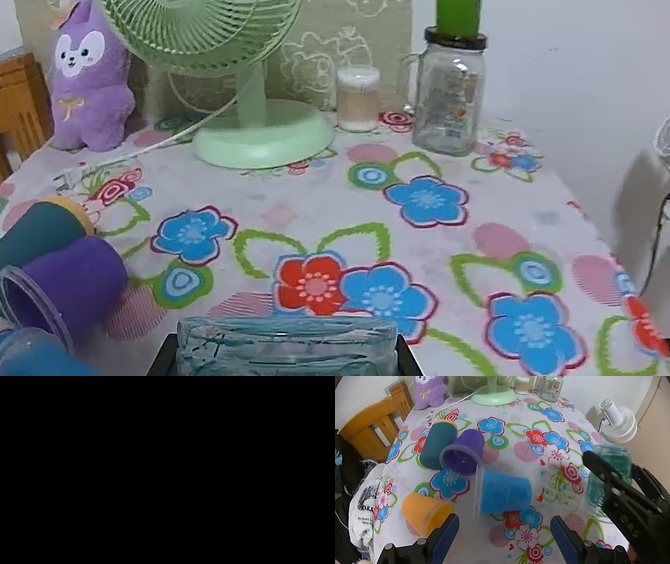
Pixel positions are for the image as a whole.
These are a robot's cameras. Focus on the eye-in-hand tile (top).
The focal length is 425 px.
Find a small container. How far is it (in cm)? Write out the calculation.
Pixel: (358, 97)
Edges: (336, 99), (378, 99)
Size in pixels = 378 - 336 = 42 px
Actual size ~ 5.4 cm
Depth = focal length * actual size / size in pixels = 425 * 5.4 / 42 = 54.6 cm
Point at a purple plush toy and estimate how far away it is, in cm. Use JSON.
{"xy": [87, 75], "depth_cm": 49.2}
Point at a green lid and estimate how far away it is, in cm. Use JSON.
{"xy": [458, 14], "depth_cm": 38.2}
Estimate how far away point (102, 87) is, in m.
0.506
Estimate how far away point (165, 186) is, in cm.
45.0
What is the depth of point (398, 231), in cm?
36.3
